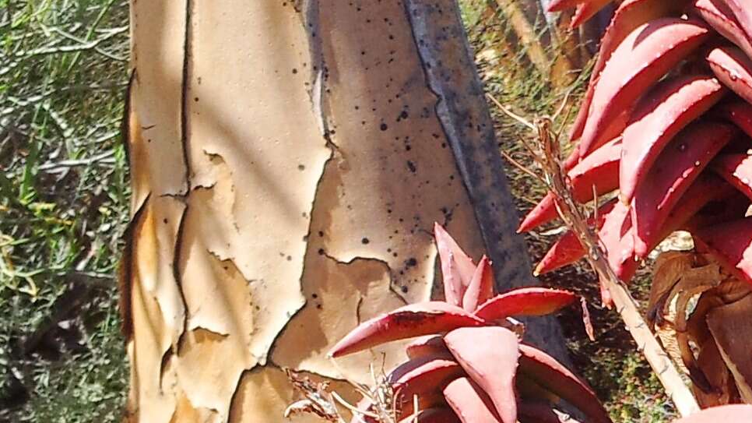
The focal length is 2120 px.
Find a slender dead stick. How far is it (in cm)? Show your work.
Location: (611, 277)
Endpoints: (539, 125), (687, 413)
Span in pixels = √((687 - 539)² + (413 - 125)²) = 324 px
Real span ≈ 19.7 cm
Depth = focal length × real span / span in pixels = 2120 × 19.7 / 324 = 128.9 cm
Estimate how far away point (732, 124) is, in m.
1.402
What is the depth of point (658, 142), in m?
1.334
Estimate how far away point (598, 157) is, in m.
1.458
